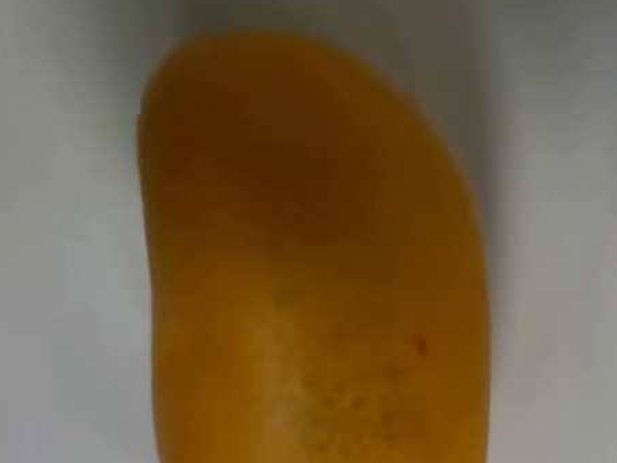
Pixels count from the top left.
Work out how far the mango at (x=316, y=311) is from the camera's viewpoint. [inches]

4.7

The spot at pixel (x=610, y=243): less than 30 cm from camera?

yes

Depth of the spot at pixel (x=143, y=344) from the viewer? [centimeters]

18.5

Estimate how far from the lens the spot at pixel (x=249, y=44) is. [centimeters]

12.9

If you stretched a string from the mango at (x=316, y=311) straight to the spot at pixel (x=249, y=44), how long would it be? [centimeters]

4.2

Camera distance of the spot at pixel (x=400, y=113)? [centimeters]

12.5

